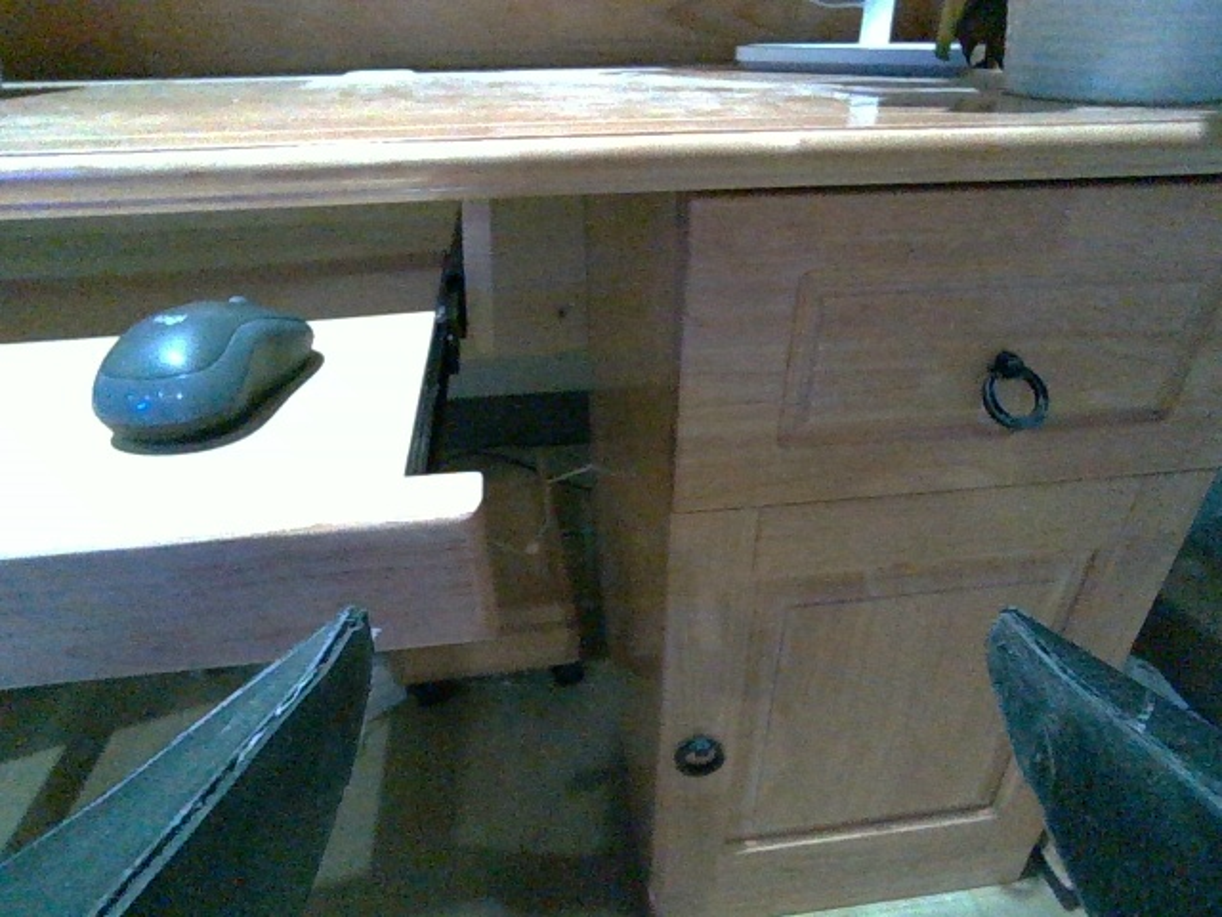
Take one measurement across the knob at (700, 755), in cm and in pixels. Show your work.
Actual size ≈ 4.4 cm
Edge pixels: (674, 755), (724, 755)
Size in pixels = 724 - 674 = 50 px
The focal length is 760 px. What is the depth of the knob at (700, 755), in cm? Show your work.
Distance from the camera = focal length × actual size / size in pixels = 760 × 4.4 / 50 = 66.9 cm
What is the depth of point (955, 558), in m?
0.56
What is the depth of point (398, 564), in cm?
21.3
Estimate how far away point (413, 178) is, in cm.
35.1
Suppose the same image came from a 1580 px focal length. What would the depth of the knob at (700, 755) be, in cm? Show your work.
Distance from the camera = focal length × actual size / size in pixels = 1580 × 4.4 / 50 = 139.0 cm
